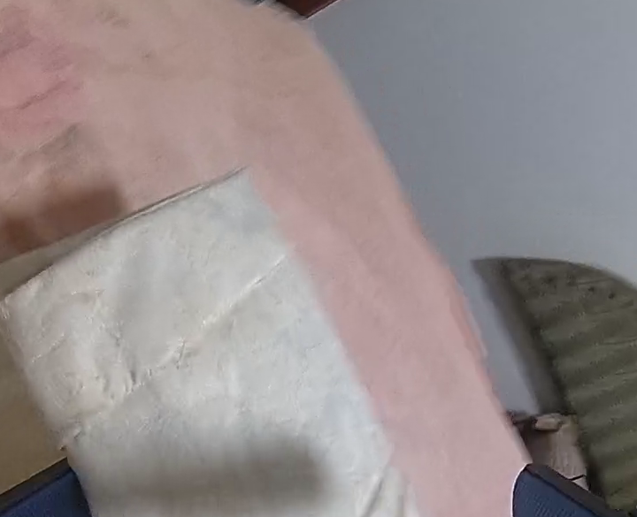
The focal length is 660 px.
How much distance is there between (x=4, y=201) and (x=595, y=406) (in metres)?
1.453

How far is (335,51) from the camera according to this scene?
1546 mm

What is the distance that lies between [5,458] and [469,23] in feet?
4.837

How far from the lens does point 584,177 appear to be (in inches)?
55.22

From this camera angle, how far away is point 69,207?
0.252 metres

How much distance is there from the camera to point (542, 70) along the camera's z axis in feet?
4.603

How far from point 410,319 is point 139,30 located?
13.48 inches

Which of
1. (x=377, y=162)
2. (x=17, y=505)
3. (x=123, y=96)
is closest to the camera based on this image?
(x=17, y=505)

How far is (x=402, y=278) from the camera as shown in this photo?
0.609 m

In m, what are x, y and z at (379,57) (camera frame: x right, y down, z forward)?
(0.144, -0.481, 1.517)

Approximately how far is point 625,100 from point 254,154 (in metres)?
1.206

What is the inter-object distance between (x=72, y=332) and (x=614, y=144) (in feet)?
4.796

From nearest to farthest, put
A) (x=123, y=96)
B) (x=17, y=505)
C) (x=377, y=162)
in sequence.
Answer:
1. (x=17, y=505)
2. (x=123, y=96)
3. (x=377, y=162)

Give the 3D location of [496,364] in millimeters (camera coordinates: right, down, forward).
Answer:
(423, 247, 1509)

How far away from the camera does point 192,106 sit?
1.266ft

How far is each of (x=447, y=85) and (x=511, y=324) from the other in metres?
0.577

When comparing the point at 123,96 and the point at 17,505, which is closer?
the point at 17,505

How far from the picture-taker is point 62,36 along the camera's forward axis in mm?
290

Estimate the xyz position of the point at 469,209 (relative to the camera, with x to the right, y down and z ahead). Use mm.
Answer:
(348, -117, 1499)

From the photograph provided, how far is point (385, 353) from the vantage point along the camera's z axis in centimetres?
49.7

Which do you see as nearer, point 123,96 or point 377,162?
point 123,96

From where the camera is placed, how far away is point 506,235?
147.6cm
